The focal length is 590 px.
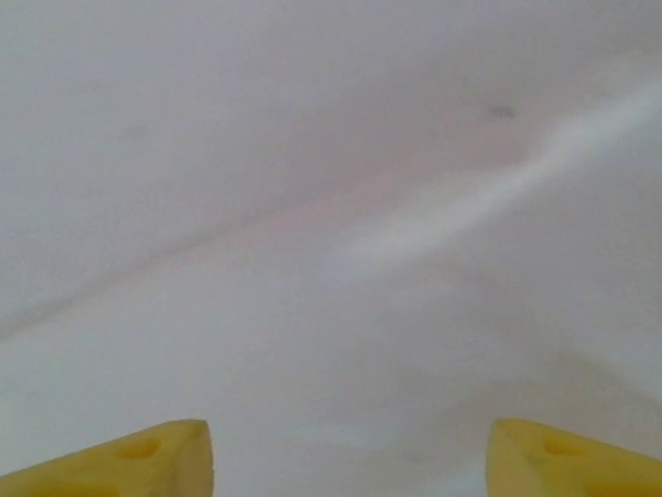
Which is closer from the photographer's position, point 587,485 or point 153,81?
point 587,485

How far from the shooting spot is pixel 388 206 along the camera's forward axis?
0.142 m

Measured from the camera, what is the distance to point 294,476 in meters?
0.159

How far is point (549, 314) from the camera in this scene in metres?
0.132

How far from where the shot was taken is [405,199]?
0.462 feet

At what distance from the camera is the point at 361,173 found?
0.144m

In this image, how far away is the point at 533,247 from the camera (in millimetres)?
132

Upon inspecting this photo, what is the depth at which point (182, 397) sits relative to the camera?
0.168 metres

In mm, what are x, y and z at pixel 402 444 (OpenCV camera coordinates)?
(18, 48, 147)

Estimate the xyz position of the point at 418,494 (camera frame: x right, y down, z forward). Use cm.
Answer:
(2.2, 6.0, 14.7)

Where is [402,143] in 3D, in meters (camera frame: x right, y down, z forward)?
(0.017, -0.025, 0.139)

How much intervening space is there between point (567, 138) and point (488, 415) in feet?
0.216

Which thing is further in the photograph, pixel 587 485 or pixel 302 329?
pixel 302 329

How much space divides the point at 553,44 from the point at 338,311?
0.080 m

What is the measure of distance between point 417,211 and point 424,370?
38mm

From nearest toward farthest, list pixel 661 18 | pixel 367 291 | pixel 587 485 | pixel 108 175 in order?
pixel 587 485 → pixel 661 18 → pixel 367 291 → pixel 108 175

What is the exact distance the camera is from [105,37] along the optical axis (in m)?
0.166

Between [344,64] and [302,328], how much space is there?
67 millimetres

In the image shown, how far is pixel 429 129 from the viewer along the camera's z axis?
13.7 centimetres

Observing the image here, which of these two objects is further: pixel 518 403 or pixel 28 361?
pixel 28 361

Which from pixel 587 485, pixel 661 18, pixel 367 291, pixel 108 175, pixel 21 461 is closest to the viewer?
pixel 587 485

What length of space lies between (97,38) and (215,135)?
0.155 ft

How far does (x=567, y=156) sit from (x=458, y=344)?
0.162 ft
